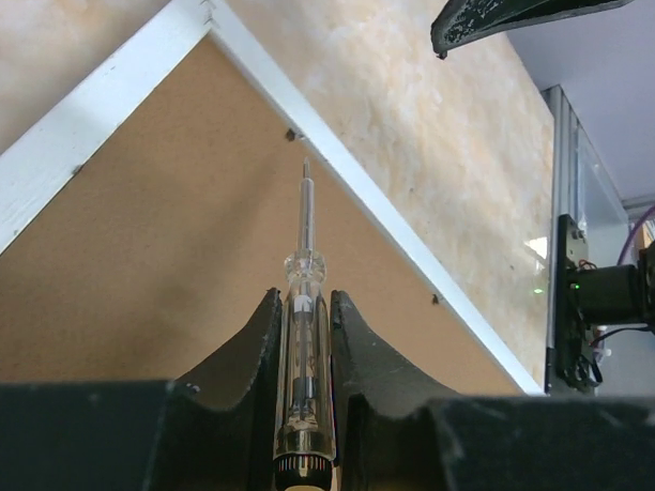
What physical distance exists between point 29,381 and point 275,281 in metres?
0.100

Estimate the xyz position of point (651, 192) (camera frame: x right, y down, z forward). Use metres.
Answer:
(0.548, -0.091, 0.798)

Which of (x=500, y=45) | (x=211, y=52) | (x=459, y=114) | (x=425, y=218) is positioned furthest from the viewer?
(x=500, y=45)

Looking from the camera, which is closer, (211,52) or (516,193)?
(211,52)

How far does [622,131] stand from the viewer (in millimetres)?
710

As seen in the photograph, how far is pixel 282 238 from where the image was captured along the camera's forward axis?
0.210 metres

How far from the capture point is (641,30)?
1.891ft

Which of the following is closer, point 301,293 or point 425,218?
point 301,293

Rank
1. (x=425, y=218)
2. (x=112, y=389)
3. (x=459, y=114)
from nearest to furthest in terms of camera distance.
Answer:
1. (x=112, y=389)
2. (x=425, y=218)
3. (x=459, y=114)

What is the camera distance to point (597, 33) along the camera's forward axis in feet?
1.944

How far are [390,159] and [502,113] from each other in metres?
0.235

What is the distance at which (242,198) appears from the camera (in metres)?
0.197

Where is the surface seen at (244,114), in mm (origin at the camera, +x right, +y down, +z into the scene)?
(-37, -58, 205)

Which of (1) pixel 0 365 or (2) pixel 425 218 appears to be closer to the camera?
(1) pixel 0 365

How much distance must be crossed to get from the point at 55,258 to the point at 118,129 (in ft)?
0.167

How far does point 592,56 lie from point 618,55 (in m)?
0.029

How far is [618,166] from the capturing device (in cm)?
76.7

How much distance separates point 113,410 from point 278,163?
0.188m

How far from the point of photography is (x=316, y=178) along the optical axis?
0.761 feet

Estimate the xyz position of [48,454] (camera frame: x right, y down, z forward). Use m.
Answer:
(-0.019, 0.014, 0.031)

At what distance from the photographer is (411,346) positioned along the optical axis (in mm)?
270

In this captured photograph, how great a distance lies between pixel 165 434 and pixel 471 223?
0.383 meters

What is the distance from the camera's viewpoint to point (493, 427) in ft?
0.121
